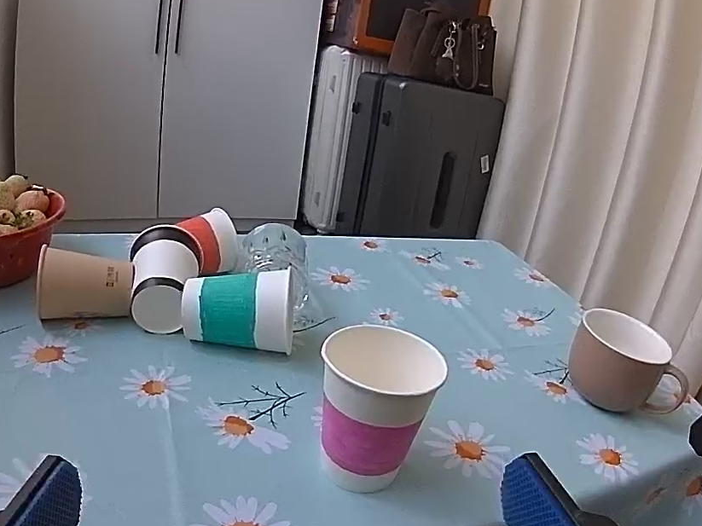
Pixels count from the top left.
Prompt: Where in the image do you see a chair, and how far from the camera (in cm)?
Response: Not found

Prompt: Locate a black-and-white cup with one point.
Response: column 162, row 282

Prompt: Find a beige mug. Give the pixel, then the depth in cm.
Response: column 625, row 361, 39.7 centimetres

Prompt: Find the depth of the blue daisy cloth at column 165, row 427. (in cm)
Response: 36.6 centimetres

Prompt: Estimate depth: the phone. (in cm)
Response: Phone not found

